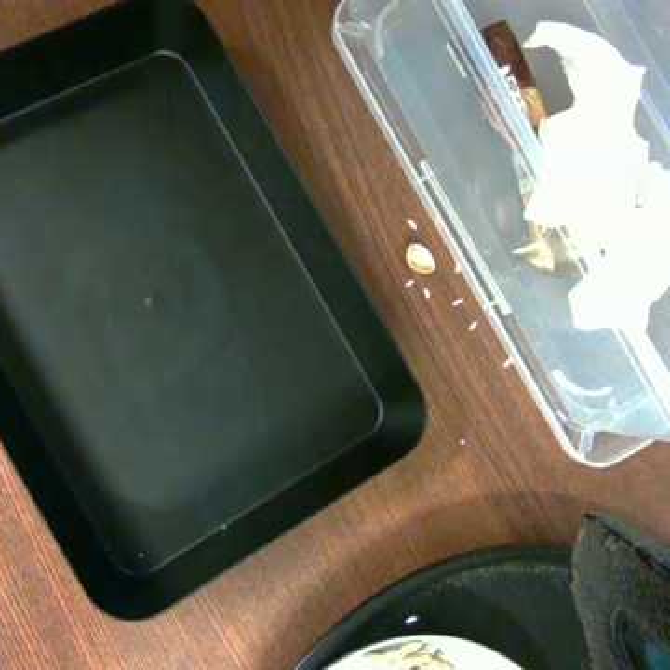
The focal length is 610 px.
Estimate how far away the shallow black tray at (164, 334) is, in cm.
31.0
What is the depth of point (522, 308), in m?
0.37
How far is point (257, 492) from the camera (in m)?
0.33
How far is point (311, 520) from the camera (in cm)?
33.4
